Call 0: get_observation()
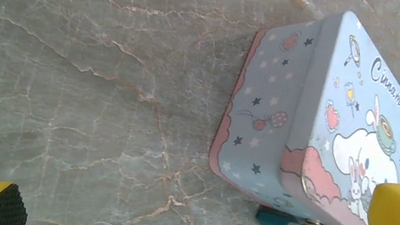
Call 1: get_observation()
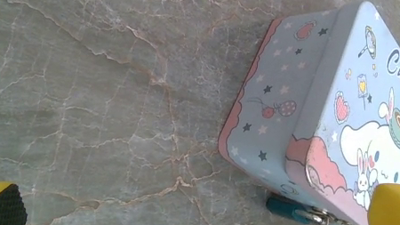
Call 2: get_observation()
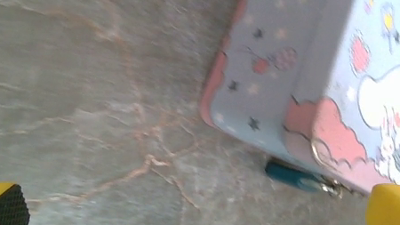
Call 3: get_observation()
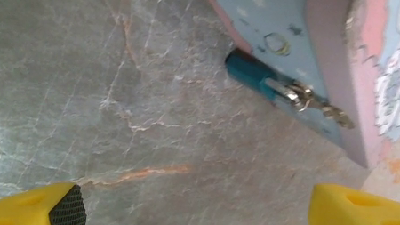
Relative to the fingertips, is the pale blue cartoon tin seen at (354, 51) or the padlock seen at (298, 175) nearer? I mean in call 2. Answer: the pale blue cartoon tin
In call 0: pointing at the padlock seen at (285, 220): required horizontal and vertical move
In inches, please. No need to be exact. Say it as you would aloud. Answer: three inches to the right, five inches down
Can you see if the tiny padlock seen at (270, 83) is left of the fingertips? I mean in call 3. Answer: no
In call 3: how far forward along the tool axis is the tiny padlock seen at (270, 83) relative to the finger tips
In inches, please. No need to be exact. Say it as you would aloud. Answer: three inches
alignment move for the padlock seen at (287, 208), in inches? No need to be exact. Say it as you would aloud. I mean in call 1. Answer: three inches to the right, five inches down
